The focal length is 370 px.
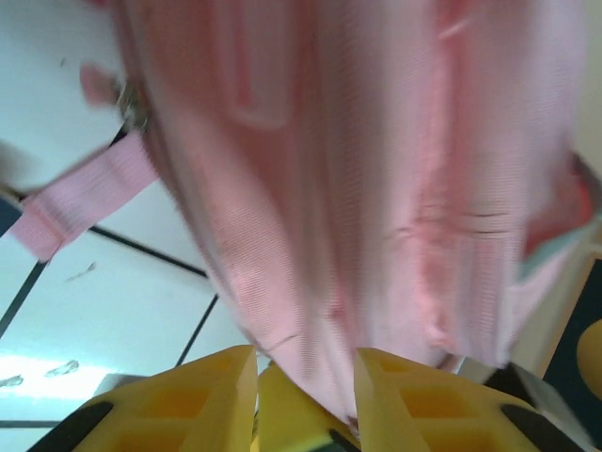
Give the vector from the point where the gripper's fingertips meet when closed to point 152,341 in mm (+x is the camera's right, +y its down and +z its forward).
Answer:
(-87, 32, 123)

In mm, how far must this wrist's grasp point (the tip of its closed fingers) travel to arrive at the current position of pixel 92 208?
132

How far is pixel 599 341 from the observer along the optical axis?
0.645 m

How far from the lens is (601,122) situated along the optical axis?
1.783 feet

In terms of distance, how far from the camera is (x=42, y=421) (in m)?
0.186

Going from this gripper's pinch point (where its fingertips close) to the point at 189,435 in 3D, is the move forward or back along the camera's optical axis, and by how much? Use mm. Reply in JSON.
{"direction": "back", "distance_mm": 38}

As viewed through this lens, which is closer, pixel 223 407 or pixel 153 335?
pixel 223 407

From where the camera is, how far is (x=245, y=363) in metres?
0.081

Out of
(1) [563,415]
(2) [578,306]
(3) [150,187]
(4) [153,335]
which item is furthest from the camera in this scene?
(2) [578,306]

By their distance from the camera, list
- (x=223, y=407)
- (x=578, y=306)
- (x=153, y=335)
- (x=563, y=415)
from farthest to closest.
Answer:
(x=578, y=306) > (x=153, y=335) > (x=563, y=415) > (x=223, y=407)

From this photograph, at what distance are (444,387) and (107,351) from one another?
0.613 feet

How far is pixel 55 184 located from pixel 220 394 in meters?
0.137

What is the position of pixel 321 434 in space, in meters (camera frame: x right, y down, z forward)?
(0.009, 0.080, 0.144)

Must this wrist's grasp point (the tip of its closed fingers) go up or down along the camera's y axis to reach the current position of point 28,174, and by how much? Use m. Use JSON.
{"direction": "up", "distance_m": 0.056}

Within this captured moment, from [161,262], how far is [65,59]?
10.5cm

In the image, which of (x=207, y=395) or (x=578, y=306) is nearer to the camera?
(x=207, y=395)

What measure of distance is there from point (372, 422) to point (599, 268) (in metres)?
0.819

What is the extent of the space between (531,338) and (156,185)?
0.759 m

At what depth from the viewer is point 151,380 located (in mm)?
71

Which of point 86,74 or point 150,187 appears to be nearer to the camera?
point 86,74

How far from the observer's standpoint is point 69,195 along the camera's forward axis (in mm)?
163

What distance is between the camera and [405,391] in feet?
0.229

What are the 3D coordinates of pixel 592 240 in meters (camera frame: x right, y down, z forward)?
(0.563, 0.024, 0.707)

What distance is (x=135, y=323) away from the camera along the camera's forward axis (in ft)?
0.673

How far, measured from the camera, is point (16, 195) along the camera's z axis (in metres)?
0.151

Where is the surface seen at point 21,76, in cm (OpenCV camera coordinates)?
(-10.6, -5.8, 14.0)

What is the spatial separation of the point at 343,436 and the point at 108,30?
0.629ft
